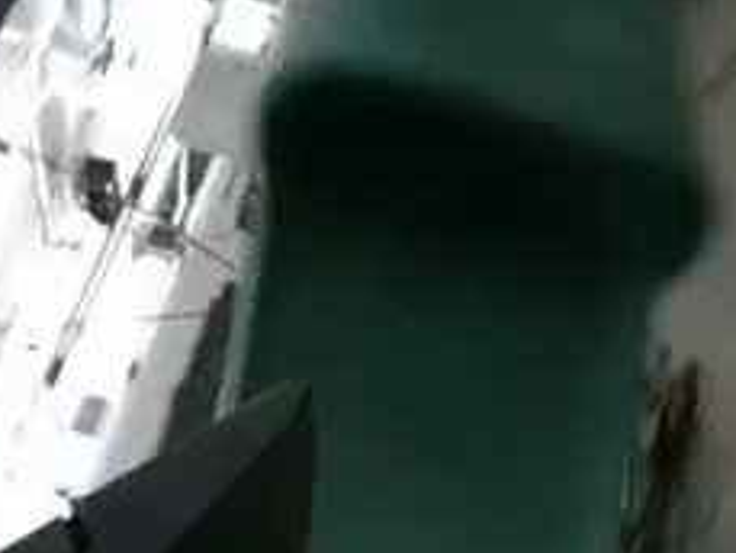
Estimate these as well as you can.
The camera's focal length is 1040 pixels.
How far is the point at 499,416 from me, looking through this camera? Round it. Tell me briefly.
21 centimetres.
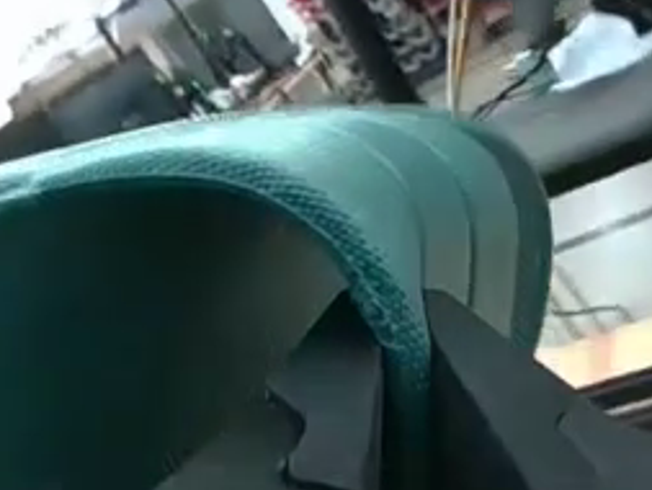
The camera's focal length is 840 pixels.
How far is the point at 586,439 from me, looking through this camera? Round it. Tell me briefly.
7 centimetres.
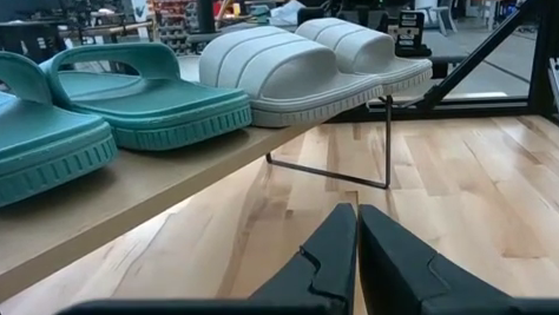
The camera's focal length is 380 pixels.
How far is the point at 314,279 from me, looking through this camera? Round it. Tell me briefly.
6 centimetres.
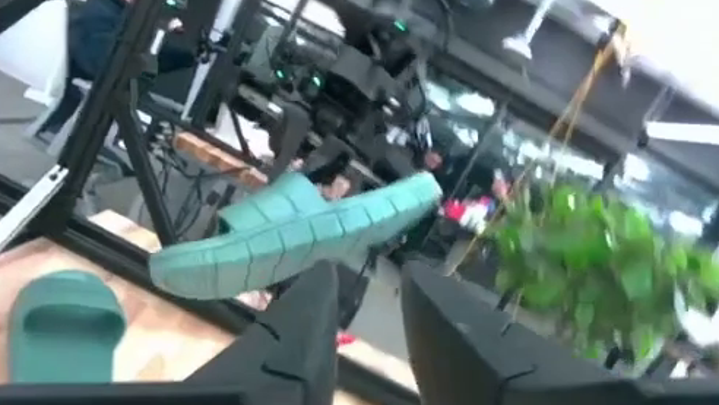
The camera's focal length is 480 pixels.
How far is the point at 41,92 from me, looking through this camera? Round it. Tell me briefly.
372 centimetres.
